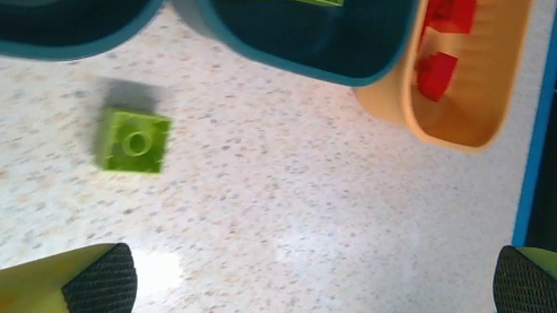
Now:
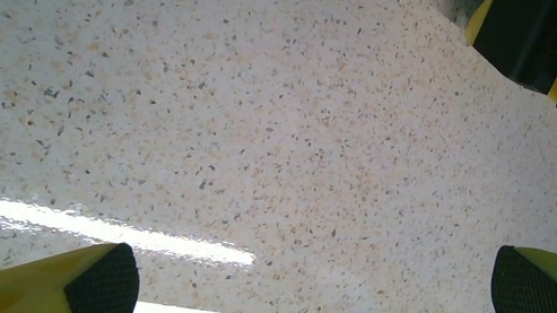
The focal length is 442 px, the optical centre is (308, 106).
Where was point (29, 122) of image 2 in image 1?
out of view
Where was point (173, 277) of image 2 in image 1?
out of view
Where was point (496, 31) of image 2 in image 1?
moved
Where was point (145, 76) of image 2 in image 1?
out of view
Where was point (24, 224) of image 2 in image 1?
out of view
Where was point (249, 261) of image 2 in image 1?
out of view
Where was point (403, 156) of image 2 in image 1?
out of view
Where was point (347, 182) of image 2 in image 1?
out of view
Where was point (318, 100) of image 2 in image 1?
out of view
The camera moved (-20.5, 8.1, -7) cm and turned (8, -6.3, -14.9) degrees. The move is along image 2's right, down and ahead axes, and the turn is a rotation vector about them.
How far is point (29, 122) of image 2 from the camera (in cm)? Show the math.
Same point in image 1: out of view, so can't triangulate
Depth by eye ≈ 18.9 cm
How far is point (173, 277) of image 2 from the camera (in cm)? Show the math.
Same point in image 1: out of view, so can't triangulate
Depth by eye ≈ 23.7 cm
